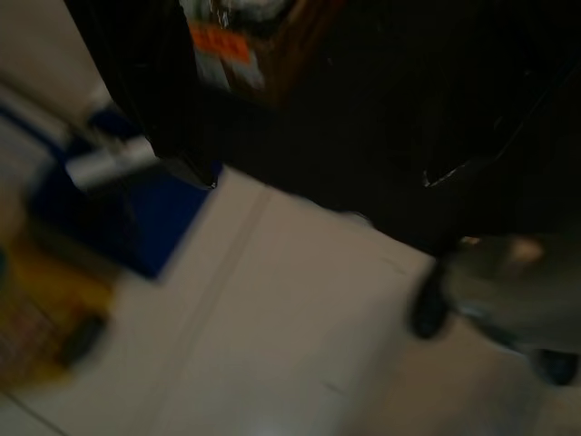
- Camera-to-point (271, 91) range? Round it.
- about 68 cm
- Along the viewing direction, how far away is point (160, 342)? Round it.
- about 65 cm
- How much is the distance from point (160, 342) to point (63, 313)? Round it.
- about 18 cm
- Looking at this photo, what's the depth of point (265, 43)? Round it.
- about 56 cm
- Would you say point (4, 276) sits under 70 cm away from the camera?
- yep
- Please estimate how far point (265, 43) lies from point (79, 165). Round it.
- about 39 cm
